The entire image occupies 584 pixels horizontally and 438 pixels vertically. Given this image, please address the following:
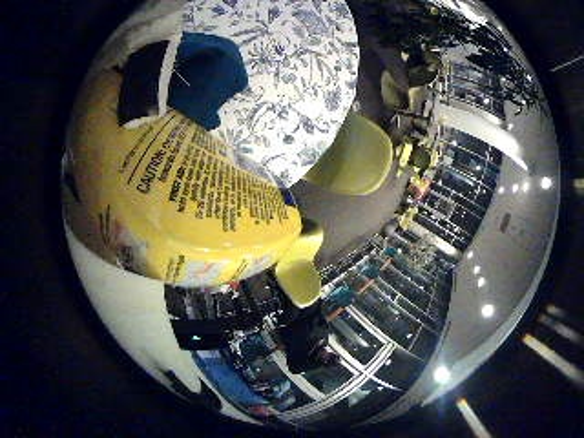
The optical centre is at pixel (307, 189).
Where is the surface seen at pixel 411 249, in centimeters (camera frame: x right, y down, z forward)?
(363.0, 240.1, 394.0)

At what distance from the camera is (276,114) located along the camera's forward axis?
0.316 metres

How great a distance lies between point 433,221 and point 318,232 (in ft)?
17.332

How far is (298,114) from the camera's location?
35.0 cm

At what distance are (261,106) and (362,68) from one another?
1.895 meters

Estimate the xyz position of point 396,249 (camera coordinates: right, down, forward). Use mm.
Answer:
(3033, 2345, 4052)

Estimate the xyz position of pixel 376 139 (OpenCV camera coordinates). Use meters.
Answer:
(0.348, -0.225, 0.667)

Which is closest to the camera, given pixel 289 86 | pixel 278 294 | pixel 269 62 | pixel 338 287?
pixel 269 62

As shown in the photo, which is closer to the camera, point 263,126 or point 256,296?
point 263,126

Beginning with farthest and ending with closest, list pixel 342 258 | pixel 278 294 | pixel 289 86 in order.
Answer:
pixel 342 258, pixel 278 294, pixel 289 86

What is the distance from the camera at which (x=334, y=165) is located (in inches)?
30.60

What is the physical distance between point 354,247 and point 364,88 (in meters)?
3.578

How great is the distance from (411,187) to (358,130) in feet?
14.877

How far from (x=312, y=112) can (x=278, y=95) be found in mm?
115

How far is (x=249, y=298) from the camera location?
0.786 metres

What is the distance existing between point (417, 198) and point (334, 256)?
11.522 ft

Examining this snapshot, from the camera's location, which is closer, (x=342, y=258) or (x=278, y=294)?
(x=278, y=294)

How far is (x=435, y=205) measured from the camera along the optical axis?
390.5cm

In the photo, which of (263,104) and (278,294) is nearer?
(263,104)

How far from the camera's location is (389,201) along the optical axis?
359.4 cm

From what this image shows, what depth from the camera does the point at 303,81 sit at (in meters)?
0.315

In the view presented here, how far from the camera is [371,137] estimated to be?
2.225ft

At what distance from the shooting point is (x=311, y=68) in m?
0.308
